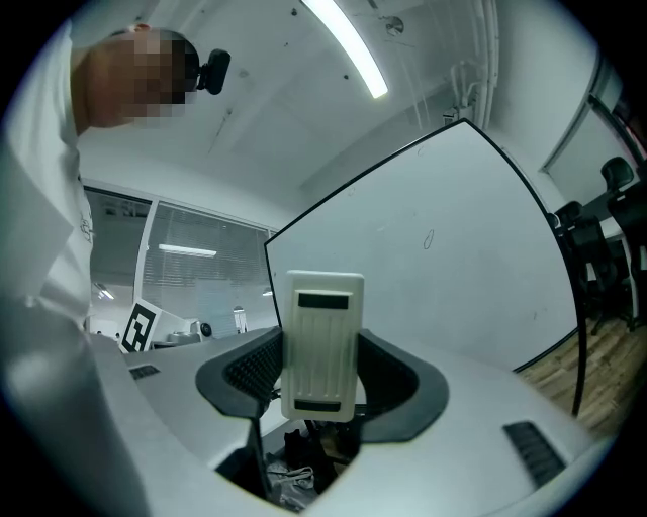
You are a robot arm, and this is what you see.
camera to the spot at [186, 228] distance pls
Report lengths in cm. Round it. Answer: Close to 108 cm.
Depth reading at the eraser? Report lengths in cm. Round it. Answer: Somewhere near 9 cm.
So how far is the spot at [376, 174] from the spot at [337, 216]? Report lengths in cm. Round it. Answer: 24 cm or so.
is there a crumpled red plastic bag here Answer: no
